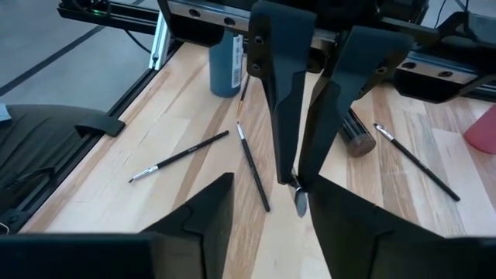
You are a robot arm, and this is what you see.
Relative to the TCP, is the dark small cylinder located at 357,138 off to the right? yes
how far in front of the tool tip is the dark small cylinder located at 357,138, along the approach 20.6cm
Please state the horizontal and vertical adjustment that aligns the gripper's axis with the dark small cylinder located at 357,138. right by 12.8cm, then down by 5.5cm
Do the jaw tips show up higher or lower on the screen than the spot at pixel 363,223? higher
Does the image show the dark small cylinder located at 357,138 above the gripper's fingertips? yes
